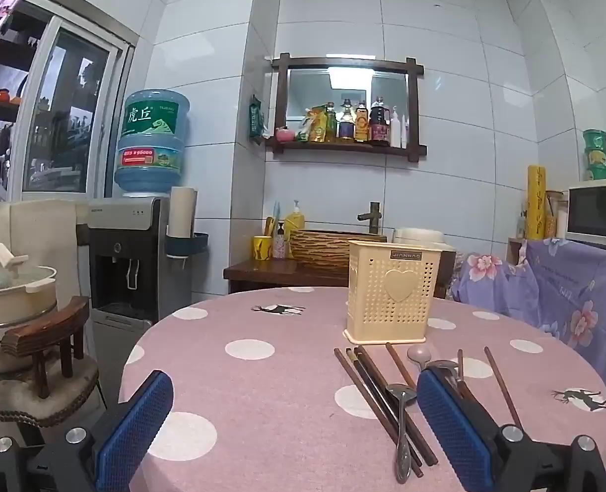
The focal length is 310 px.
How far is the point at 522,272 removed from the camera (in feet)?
3.08

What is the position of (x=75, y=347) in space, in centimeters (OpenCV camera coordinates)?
(-47.7, 19.6, 47.7)

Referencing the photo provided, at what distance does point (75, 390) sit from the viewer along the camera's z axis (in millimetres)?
391

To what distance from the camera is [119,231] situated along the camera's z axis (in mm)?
894

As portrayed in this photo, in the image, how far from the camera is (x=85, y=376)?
44.2 centimetres

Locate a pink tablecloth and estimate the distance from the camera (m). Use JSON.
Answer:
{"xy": [254, 398], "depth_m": 0.285}

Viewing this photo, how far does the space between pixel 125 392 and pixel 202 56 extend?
1339 millimetres

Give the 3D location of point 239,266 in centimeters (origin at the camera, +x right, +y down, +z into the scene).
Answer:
(-24.5, 7.6, 117.0)

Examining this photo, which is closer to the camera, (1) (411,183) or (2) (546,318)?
(2) (546,318)

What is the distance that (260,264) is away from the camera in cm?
122.0

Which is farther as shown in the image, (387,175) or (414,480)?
(387,175)

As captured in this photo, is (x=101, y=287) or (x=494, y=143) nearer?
(x=101, y=287)

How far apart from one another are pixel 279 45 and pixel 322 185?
2.860 ft

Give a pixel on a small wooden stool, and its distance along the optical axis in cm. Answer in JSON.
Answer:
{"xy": [45, 342], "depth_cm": 33.3}

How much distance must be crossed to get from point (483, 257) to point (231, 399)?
1.01 meters

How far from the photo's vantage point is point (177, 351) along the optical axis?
0.38 metres

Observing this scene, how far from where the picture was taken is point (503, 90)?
1267mm

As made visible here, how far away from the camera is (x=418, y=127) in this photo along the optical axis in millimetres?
1350

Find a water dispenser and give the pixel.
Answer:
[129,259]

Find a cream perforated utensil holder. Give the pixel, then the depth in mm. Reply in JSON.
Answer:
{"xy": [390, 293], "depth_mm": 445}

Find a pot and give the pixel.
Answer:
(3, 289)

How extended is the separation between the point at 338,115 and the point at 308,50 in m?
0.47
